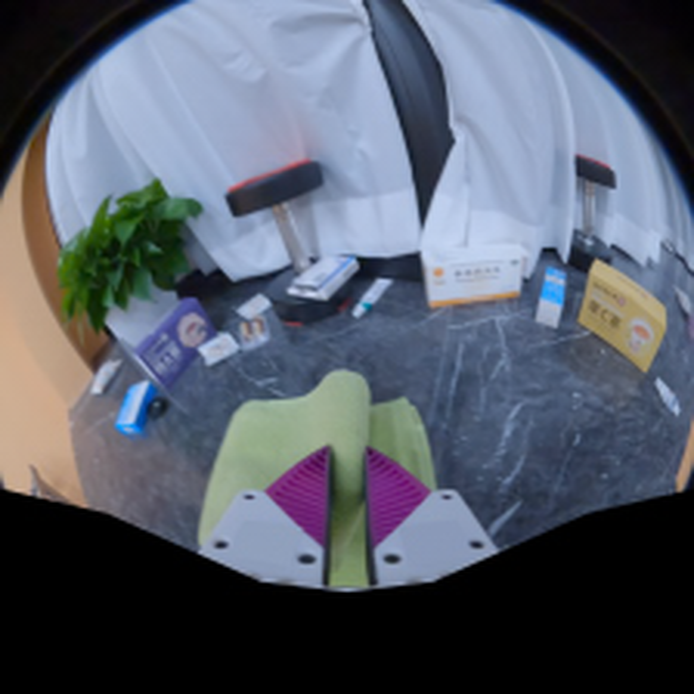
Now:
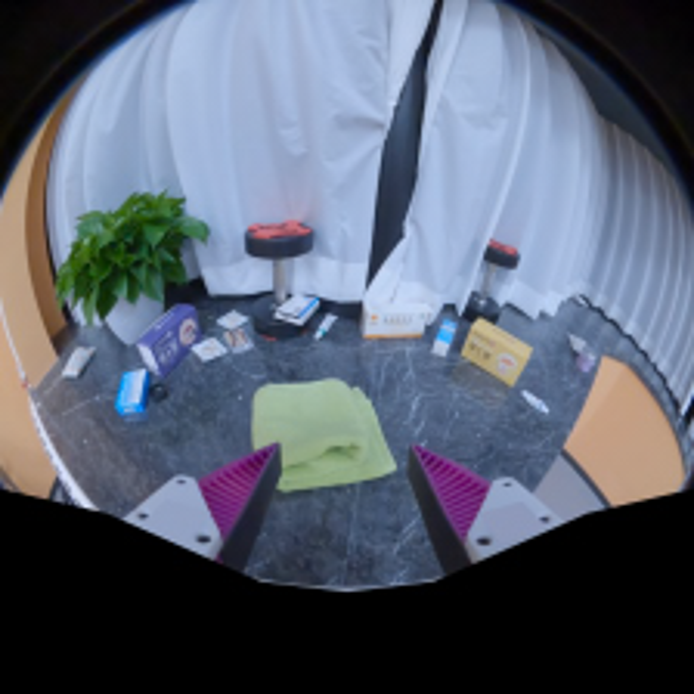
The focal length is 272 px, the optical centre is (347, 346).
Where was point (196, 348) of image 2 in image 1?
[204, 349]
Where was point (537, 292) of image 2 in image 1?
[640, 229]
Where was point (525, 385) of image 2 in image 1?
[657, 370]
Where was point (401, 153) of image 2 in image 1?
[401, 42]
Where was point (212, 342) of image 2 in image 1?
[224, 338]
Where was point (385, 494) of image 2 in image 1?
hidden
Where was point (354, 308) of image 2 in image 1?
[412, 263]
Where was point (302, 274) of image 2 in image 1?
[328, 228]
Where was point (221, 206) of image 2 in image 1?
[202, 173]
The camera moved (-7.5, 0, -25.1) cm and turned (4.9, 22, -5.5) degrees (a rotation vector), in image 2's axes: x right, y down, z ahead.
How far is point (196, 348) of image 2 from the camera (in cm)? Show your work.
Match in image 1: (204, 349)
Lens distortion: too large to triangulate
Depth: about 60.1 cm
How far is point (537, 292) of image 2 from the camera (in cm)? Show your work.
Match in image 1: (640, 229)
Lens distortion: too large to triangulate
Depth: about 83.6 cm
